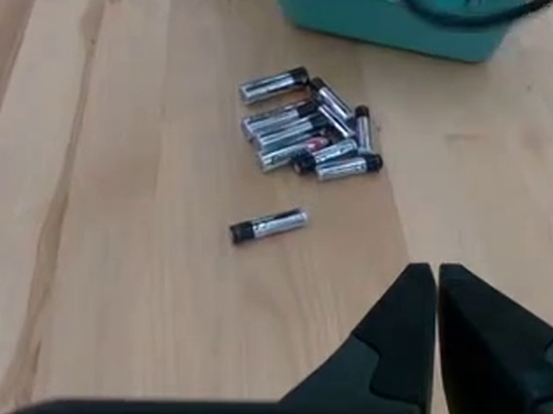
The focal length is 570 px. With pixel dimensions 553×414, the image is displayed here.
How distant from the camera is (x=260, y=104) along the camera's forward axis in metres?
0.40

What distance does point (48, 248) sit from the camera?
1.055 ft

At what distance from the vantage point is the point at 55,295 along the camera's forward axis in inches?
12.03

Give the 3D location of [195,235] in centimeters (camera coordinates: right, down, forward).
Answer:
(-4.2, 1.6, 32.8)

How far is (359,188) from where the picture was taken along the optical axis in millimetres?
352

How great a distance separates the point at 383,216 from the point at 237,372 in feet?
0.41

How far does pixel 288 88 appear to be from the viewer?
0.40 metres

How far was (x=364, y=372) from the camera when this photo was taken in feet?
0.21

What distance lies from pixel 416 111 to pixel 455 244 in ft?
0.38

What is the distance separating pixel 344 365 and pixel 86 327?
0.25m

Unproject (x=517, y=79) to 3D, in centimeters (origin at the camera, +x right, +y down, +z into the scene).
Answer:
(19.2, -10.2, 42.6)

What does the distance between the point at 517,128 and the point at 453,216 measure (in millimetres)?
104

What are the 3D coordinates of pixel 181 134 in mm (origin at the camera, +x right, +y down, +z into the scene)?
(-58, -46, 375)

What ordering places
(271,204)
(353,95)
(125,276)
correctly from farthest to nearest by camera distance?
(353,95), (271,204), (125,276)

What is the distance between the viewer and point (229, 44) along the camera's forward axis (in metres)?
0.43

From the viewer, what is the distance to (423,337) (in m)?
0.07

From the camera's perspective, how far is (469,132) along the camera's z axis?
0.39 m

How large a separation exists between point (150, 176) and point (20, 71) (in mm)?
128

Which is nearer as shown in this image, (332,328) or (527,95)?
(332,328)

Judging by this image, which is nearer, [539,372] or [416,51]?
[539,372]

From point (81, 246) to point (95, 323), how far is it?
0.05m

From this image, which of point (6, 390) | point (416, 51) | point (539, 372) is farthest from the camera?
point (416, 51)

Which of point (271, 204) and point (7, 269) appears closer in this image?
point (7, 269)
